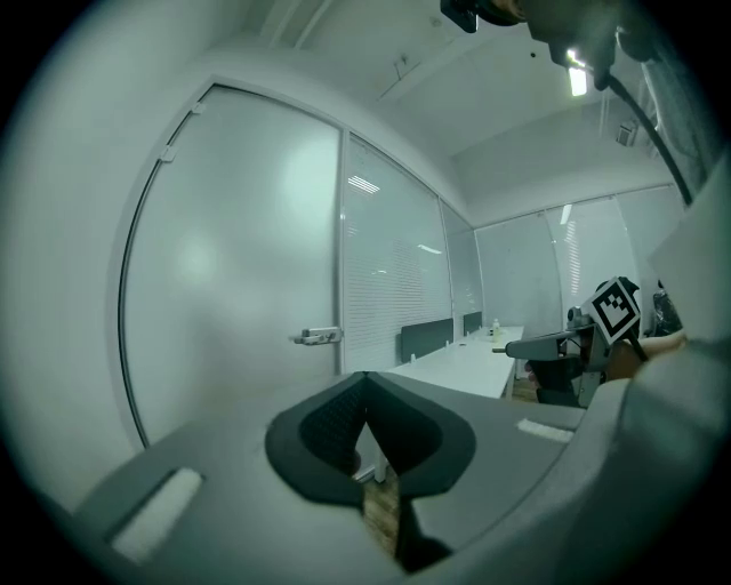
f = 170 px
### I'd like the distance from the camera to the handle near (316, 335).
Close to 0.680 m.

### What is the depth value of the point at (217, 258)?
It's about 0.500 m away.

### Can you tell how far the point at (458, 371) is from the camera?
0.803 m or so.

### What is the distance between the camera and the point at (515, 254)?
It's about 1.941 m away.

